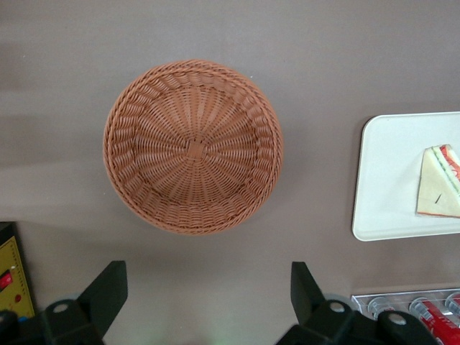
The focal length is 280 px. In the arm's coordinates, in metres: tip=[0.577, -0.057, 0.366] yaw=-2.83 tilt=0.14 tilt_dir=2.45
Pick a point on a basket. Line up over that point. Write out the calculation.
Basket: pixel (194, 140)
Going straight down, the gripper lands at: (208, 151)
Offset right in the image ≈ -0.025 m
Offset up in the image ≈ 0.020 m
Image right, in the arm's axes = (cos(yaw), sin(yaw)) = (cos(-2.83), sin(-2.83)) = (-0.952, -0.307)
Image up, in the arm's axes = (-sin(yaw), cos(yaw)) = (0.307, -0.952)
Move = offset right * image right + offset up * image up = -0.025 * (-0.952, -0.307) + 0.020 * (0.307, -0.952) = (0.030, -0.011) m
Target = tip + move = (0.577, -0.057) + (0.030, -0.011) = (0.607, -0.068) m
Length of the move = sqrt(0.030^2 + (-0.011)^2) = 0.032 m
Already lined up (within 0.02 m)? 0.032 >= 0.02, so no
